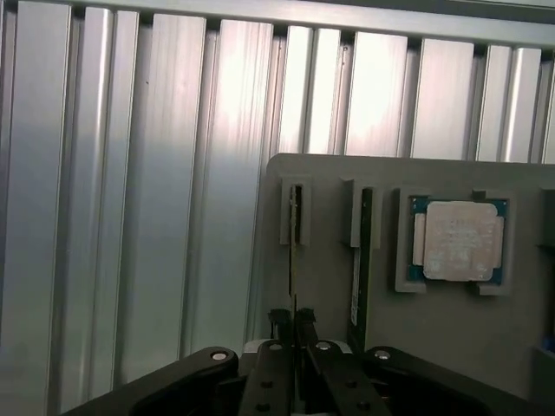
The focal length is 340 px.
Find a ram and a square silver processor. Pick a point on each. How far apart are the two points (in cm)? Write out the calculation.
Ram: at (295, 217), depth ≈ 17.3 cm
Square silver processor: at (457, 241), depth ≈ 18.2 cm
Gap in the image plane ≈ 8.8 cm
Depth gap = 18.2 - 17.3 = 0.9 cm
Total distance = sqrt(gap in the image plane^2 + depth gap^2) = sqrt(8.8^2 + 0.9^2) = 8.8 cm
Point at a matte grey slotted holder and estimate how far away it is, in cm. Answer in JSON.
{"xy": [434, 346], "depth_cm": 19.6}
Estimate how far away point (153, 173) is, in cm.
20.2
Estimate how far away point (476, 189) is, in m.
0.192
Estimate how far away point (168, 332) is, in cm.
20.3
